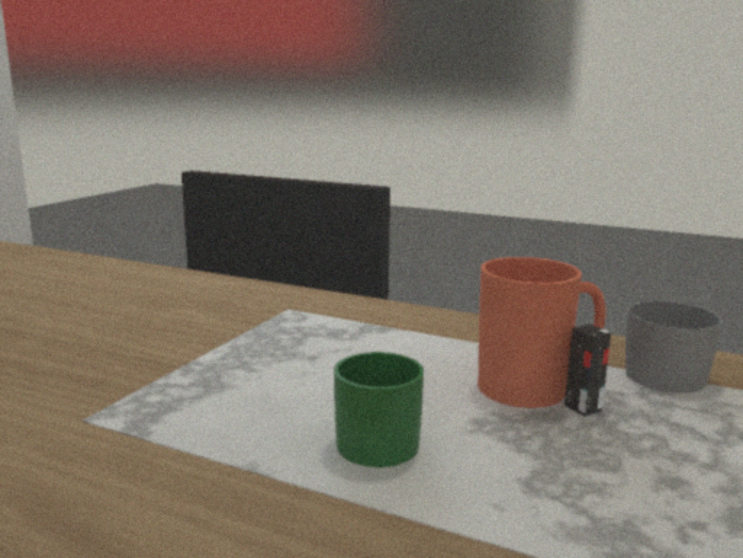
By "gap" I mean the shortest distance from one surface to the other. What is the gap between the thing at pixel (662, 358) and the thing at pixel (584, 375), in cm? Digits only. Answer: 7
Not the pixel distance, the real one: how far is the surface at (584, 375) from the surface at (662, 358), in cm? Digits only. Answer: 10
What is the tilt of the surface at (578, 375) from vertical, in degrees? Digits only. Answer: 0
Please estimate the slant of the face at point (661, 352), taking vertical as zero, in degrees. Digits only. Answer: 3
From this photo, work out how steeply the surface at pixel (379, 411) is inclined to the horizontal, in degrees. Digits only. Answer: 89
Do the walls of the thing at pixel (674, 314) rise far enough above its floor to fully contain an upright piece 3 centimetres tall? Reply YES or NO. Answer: YES.
